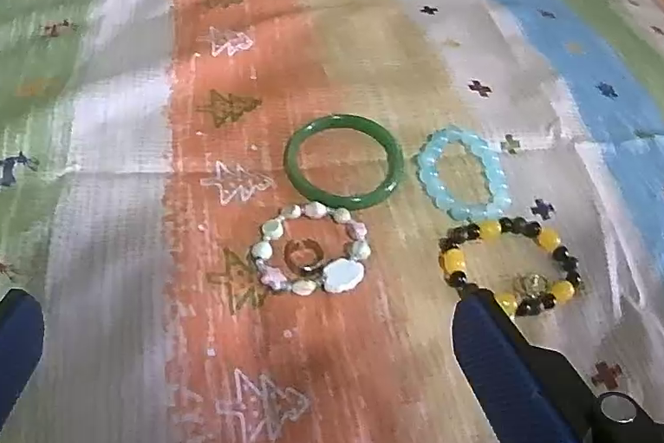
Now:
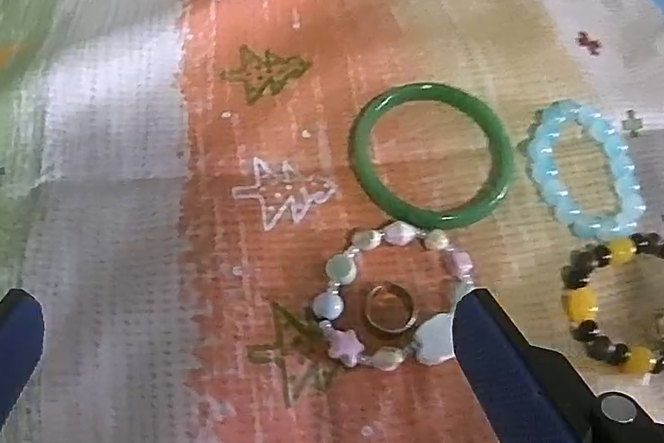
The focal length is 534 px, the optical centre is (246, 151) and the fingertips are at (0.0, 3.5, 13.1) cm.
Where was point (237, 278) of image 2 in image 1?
[201, 231]
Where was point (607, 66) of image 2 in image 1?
[493, 103]
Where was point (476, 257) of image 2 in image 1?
[371, 228]
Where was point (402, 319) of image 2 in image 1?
[314, 261]
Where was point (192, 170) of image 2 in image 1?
[174, 167]
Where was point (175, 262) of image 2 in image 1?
[159, 220]
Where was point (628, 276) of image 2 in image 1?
[496, 247]
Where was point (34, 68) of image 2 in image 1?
[62, 96]
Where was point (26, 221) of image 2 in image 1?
[55, 193]
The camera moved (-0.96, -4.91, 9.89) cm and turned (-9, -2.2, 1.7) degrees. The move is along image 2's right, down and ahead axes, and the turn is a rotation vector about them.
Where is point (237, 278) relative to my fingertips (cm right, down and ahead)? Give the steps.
In image 1: (201, 231)
Lens distortion: small
With the camera's turn undone = (201, 231) rotated by (9, 2.2, -1.7) degrees = (223, 147)
Shift in y = 147 - 278 = -131 px
Pixels from centre = 147 - 151 = -4 px
Depth = (focal length · move down - pixels from centre · move ahead) / shift = (534 · (-4.91) - (-4) · 9.89) / (-131) = (-2621.94 - (-39.56)) / (-131) = -2582.38 / (-131) = 19.7 cm
Right of the camera = (x - centre x) · depth / focal length = (237 - 246) · 19.7 / 534 = -0.3 cm
Down from the camera = (y - centre y) · depth / focal length = (278 - 151) · 19.7 / 534 = 4.7 cm
From the fingertips = (right, down, depth) - fingertips = (-0.3, 4.7, 19.7) - (0.0, 3.5, 13.1) = (-0.3, 1.2, 6.6) cm
Between the fingers? no
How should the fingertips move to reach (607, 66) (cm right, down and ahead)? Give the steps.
In image 1: (493, 103)
Lens distortion: too large to triangulate
Depth ≈ 25.3 cm
Right of the camera ≈ 20.7 cm
Down from the camera ≈ -4.9 cm
From the fingertips = (right, down, depth) - fingertips = (20.7, -4.9, 25.3) - (0.0, 3.5, 13.1) = (20.7, -8.4, 12.2) cm
Between the fingers? no
